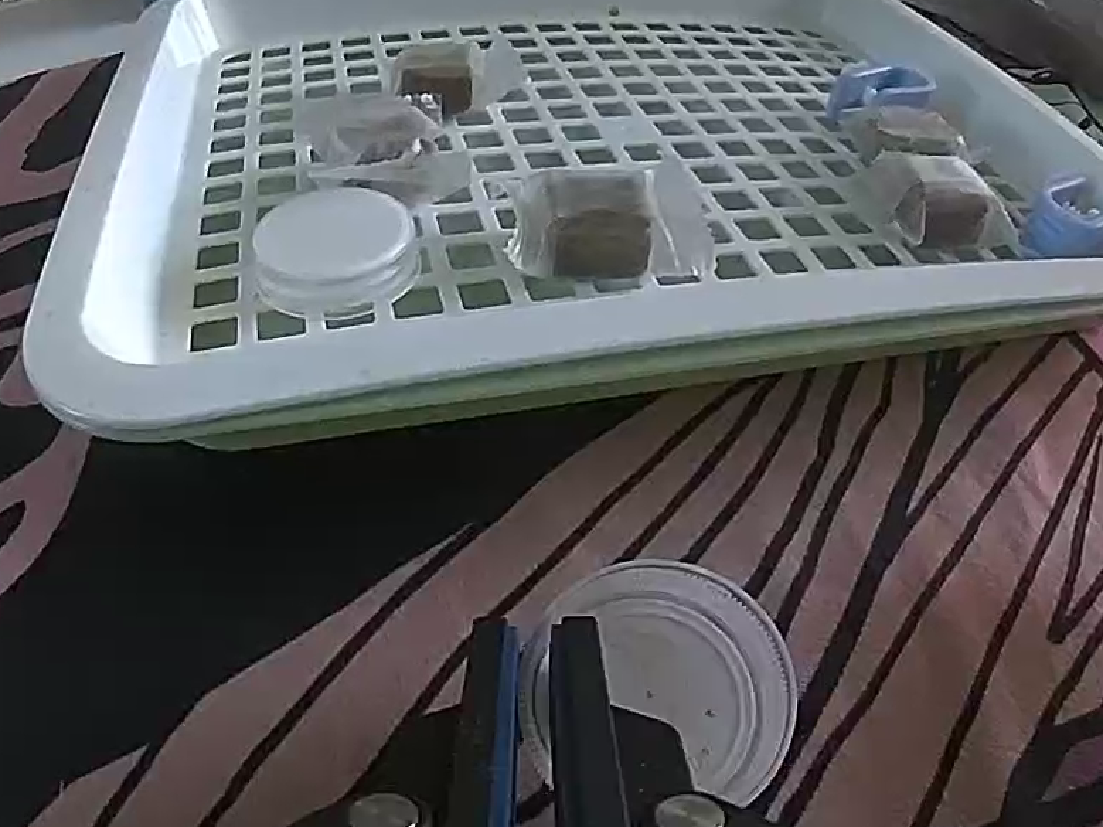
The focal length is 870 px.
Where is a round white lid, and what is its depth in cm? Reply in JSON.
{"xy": [326, 251], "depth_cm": 19.0}
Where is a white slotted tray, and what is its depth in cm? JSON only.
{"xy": [649, 54], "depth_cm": 31.3}
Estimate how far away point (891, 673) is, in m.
0.146
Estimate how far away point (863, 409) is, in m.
0.195
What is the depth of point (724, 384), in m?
0.199
